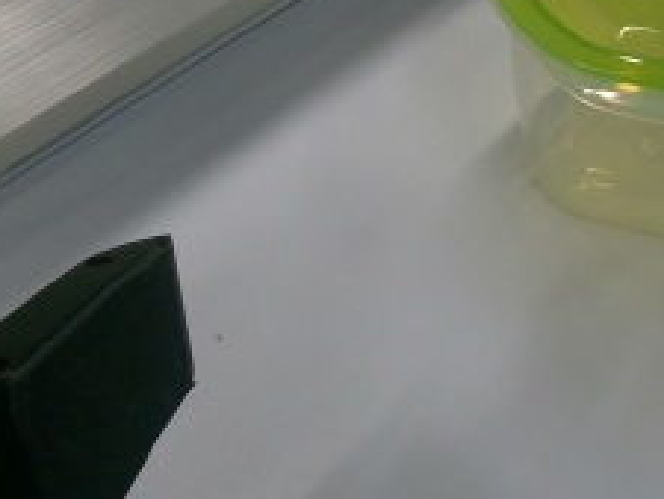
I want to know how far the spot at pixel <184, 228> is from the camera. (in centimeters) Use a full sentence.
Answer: Along the camera's viewing axis, the spot at pixel <184, 228> is 19.2 cm out.
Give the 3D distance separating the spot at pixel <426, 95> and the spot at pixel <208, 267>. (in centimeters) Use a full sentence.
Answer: Measured point to point, the spot at pixel <426, 95> and the spot at pixel <208, 267> are 9.2 cm apart.
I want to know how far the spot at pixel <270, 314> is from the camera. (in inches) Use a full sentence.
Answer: Measured from the camera, the spot at pixel <270, 314> is 6.7 in away.
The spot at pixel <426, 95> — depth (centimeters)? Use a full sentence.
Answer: Relative to the camera, the spot at pixel <426, 95> sits at a depth of 21.4 cm.
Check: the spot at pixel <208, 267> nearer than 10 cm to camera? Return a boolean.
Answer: False
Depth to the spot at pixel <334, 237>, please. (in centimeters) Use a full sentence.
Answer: From where the picture was taken, the spot at pixel <334, 237> is about 18.3 cm away.
